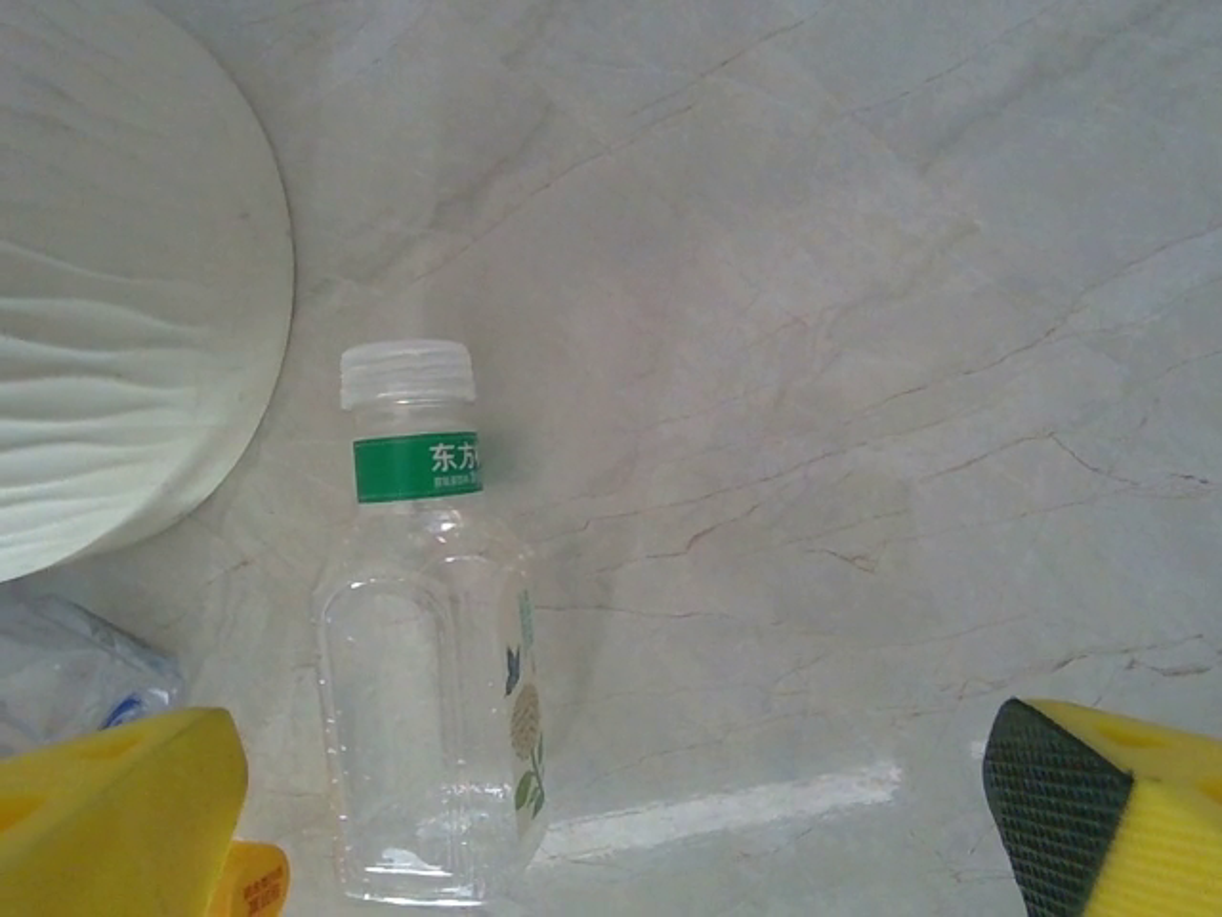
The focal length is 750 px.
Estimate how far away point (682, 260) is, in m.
0.24
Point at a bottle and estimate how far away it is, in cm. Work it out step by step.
Location: (422, 600)
Opposite edges: (319, 634), (532, 615)
Size in the image = sqrt((532 - 319)^2 + (634 - 615)^2) = 214 px
Actual size ≈ 6.3 cm
Distance = focal length * actual size / size in the image = 750 * 6.3 / 214 = 22.1 cm
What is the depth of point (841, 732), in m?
0.24
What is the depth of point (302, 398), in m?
0.28
